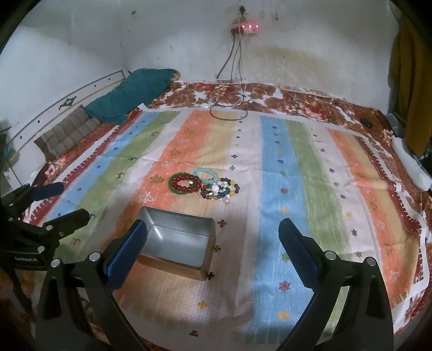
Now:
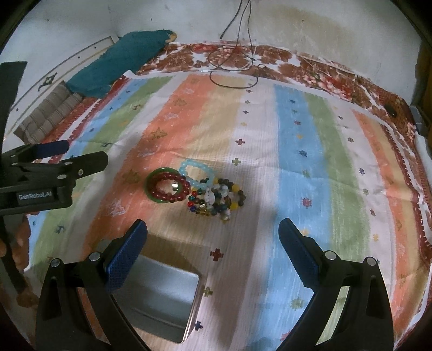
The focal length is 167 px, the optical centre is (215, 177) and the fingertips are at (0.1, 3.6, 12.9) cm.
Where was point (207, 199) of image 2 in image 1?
[213, 189]
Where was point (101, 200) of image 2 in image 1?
[133, 193]
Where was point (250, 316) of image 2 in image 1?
[250, 266]
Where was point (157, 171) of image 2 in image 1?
[176, 174]
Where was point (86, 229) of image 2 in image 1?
[120, 212]
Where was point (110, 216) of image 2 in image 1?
[141, 202]
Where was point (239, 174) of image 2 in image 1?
[235, 175]
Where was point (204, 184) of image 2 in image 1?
[211, 180]
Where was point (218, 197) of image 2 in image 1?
[221, 188]
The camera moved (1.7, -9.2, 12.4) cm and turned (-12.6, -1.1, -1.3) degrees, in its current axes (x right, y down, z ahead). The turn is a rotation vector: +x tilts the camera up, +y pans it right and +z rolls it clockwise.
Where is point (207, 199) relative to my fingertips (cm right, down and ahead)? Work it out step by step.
Match in image 1: (213, 189)
Lens distortion: small
Without the rotation = (213, 189) rotated by (12.6, 1.1, 1.3) degrees = (216, 152)
Shift in y = 152 - 199 = -47 px
Pixels from centre = 152 - 177 = -25 px
Depth = (focal length * move down - pixels from centre * move ahead) / shift = (167 * (-9.2) - (-25) * 12.4) / (-47) = (-1536.4 - (-310)) / (-47) = -1226.4 / (-47) = 26.1 cm
Right of the camera: about -1.3 cm
Down from the camera: about 3.6 cm
From the fingertips = (right, down, depth) - fingertips = (-1.3, 3.6, 26.1) - (0.1, 3.6, 12.9) = (-1.4, 0.0, 13.2) cm
Would closing now pinch that exact spot? no
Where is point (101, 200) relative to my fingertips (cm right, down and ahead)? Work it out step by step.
Match in image 1: (133, 193)
Lens distortion: significant, but it mostly cancels in the depth
Without the rotation = (133, 193) rotated by (12.6, 1.1, 1.3) degrees = (137, 154)
Shift in y = 154 - 200 = -46 px
Pixels from centre = 154 - 177 = -23 px
Depth = (focal length * move down - pixels from centre * move ahead) / shift = (167 * (-9.2) - (-23) * 12.4) / (-46) = (-1536.4 - (-285.2)) / (-46) = -1251.2 / (-46) = 27.2 cm
Right of the camera: about -22.5 cm
Down from the camera: about 4.6 cm
From the fingertips = (right, down, depth) - fingertips = (-22.5, 4.6, 27.2) - (0.1, 3.6, 12.9) = (-22.6, 1.0, 14.3) cm
Would closing now pinch that exact spot? no
